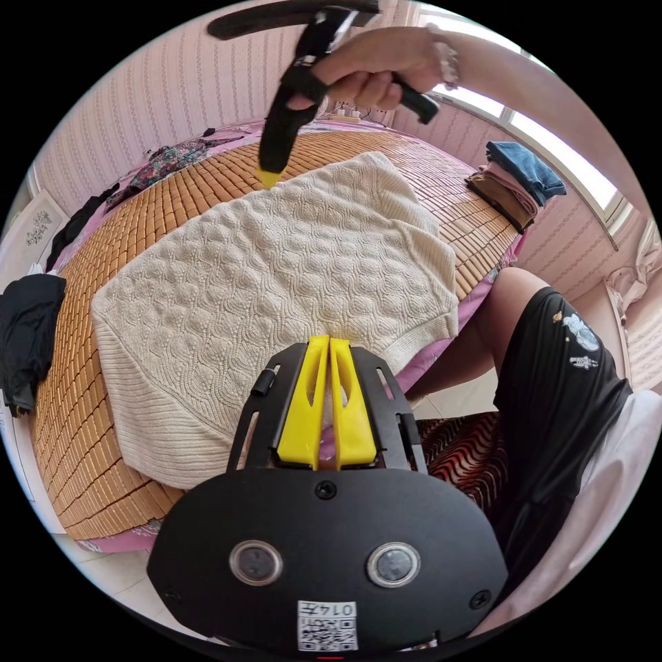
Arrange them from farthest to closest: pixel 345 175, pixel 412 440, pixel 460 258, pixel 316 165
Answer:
1. pixel 316 165
2. pixel 460 258
3. pixel 345 175
4. pixel 412 440

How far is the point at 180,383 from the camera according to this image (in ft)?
0.456

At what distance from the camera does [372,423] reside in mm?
72

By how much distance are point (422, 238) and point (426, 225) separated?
0.048m

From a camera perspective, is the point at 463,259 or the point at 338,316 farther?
the point at 463,259

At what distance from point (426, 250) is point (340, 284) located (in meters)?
0.130

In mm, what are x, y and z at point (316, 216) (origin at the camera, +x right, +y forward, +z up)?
(-22, 212, 149)

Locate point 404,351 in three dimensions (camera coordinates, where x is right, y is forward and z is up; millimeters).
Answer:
(71, 189, -14)

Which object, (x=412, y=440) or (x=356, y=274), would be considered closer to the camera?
(x=412, y=440)

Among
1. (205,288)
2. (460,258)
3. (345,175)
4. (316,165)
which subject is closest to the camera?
(205,288)

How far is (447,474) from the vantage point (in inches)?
8.98

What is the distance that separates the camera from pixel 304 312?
18.4 centimetres

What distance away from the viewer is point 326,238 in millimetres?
215

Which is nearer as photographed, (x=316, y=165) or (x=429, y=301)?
(x=429, y=301)

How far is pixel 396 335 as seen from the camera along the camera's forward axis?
0.620ft

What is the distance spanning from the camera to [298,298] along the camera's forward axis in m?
0.189

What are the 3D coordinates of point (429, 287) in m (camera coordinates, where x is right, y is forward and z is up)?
(0.112, 0.209, 0.059)

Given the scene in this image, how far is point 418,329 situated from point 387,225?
0.156 m

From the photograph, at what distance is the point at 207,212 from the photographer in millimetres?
179

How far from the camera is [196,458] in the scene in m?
0.122

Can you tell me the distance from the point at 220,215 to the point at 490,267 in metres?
0.433

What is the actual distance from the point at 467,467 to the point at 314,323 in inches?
11.90

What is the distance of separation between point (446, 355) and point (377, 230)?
0.336m
